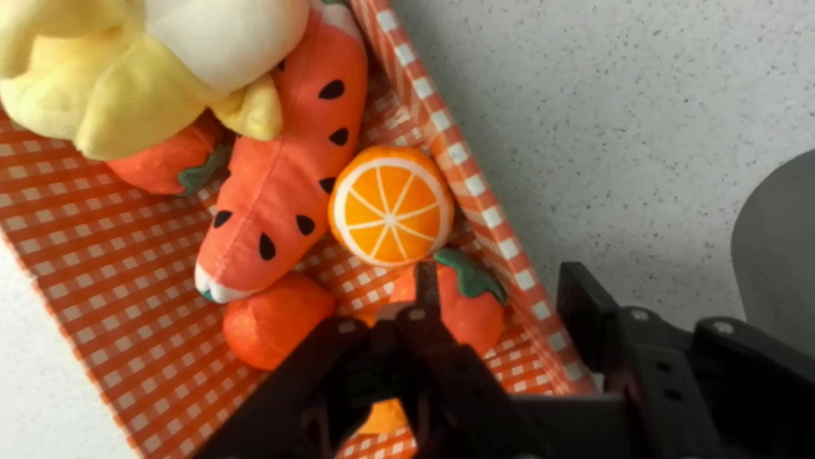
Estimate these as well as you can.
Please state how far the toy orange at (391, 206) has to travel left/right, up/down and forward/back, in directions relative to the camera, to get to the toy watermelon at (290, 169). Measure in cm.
4.4 left, 1.6 up, 0.4 forward
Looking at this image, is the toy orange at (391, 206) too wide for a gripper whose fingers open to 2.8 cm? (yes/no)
Yes
